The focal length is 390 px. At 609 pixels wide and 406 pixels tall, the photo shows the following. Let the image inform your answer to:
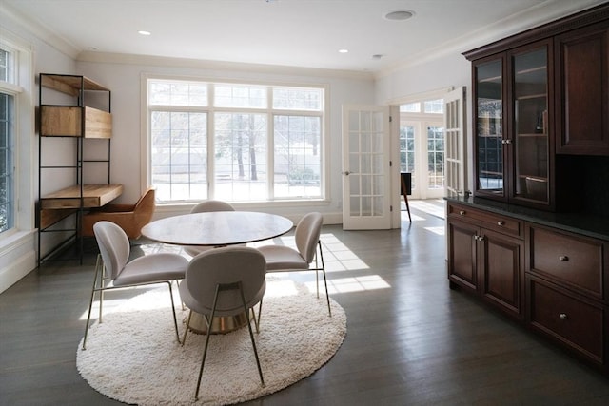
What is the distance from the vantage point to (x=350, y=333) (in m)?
2.72

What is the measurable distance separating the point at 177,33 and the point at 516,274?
4240 mm

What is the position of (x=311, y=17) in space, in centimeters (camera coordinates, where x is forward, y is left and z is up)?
(394, -7, 188)

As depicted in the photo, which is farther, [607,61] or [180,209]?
[180,209]

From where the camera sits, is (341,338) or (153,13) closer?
(341,338)

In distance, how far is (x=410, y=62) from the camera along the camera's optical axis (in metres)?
5.65

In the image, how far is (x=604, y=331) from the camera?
2100 mm

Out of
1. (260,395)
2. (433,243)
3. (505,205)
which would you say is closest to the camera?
(260,395)

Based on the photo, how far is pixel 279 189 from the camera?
21.6 ft

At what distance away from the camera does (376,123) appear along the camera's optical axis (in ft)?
21.1

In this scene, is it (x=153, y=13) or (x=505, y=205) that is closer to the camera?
(x=505, y=205)

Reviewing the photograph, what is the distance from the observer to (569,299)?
231 cm

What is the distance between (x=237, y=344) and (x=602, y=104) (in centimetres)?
274

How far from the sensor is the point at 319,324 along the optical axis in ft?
9.23

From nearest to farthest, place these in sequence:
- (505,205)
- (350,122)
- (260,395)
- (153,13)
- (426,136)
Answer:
(260,395), (505,205), (153,13), (350,122), (426,136)

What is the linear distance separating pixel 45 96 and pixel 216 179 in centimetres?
251

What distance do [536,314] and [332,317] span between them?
4.51 ft

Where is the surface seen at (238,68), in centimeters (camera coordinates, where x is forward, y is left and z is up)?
(608, 103, 209)

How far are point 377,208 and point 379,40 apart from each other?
277 cm

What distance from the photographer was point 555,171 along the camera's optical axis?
278cm

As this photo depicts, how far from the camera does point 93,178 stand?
18.4 feet

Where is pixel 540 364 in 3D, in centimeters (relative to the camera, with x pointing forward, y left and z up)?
(230, -140, -95)

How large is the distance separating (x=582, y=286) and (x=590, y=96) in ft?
3.95
